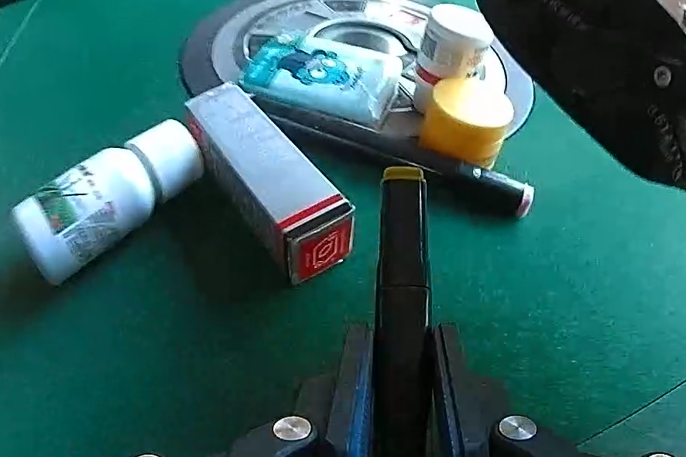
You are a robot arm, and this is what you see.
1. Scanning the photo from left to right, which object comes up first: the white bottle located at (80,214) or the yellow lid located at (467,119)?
The white bottle
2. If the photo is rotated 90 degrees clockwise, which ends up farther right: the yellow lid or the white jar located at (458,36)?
The white jar
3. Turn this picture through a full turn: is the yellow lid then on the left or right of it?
Right
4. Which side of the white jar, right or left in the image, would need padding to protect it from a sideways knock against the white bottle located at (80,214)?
Left
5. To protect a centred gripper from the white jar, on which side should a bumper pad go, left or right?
Right
